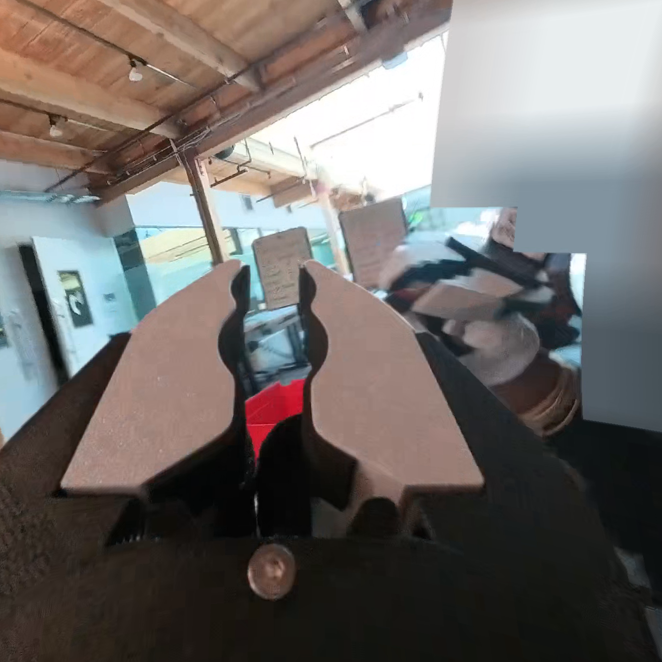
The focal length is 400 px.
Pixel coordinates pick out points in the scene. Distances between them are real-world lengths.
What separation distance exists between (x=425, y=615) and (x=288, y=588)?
0.016 metres

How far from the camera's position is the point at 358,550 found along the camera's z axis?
0.181 ft

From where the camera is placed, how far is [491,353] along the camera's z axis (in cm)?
32.0

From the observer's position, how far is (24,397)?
4.197m

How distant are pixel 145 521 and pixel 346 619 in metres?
0.033

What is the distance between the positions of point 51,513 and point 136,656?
0.026 meters

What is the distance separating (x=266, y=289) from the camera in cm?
172.8

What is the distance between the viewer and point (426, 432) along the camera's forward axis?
7.6cm

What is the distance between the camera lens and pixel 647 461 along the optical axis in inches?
14.57

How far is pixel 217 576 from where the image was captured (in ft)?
0.165

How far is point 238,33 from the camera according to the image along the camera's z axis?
139.55 inches

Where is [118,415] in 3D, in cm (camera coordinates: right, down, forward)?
(-4.0, 1.5, 7.1)

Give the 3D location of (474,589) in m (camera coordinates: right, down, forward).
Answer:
(0.016, 0.030, 0.054)

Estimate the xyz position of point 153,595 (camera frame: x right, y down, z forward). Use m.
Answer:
(-0.021, 0.031, 0.048)

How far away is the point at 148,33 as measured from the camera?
10.201 feet
